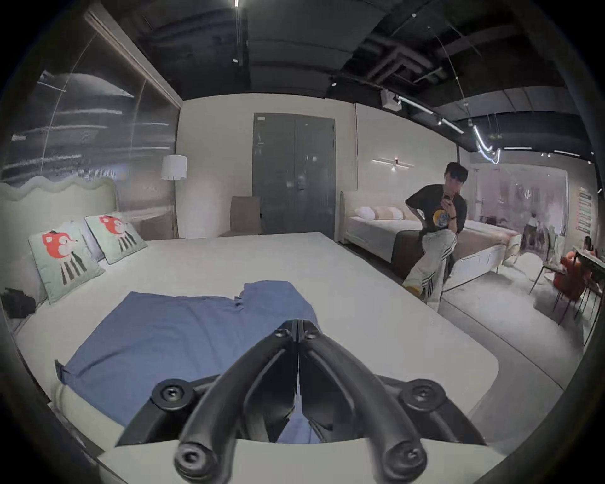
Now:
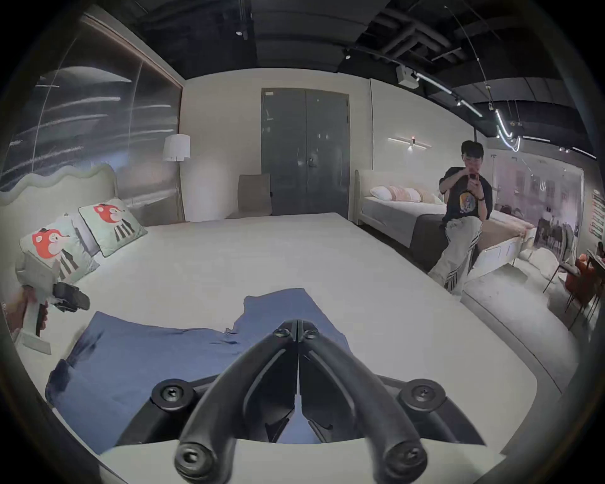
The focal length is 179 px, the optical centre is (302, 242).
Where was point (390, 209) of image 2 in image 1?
[372, 227]
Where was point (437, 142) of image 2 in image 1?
[419, 161]
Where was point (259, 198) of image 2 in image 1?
[250, 219]
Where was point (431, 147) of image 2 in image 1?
[413, 167]
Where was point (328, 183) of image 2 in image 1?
[315, 204]
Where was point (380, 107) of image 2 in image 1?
[364, 131]
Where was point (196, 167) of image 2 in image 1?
[191, 187]
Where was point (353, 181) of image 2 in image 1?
[338, 202]
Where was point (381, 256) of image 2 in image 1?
[352, 265]
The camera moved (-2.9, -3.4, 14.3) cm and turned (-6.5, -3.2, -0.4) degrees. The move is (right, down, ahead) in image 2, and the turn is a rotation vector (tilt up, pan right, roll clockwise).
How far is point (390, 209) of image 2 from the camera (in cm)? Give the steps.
In image 1: (372, 227)
Lens distortion: too large to triangulate
Depth by eye ≈ 200.7 cm
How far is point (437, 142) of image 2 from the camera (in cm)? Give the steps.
In image 1: (419, 161)
Lens distortion: too large to triangulate
Depth by eye ≈ 273.6 cm
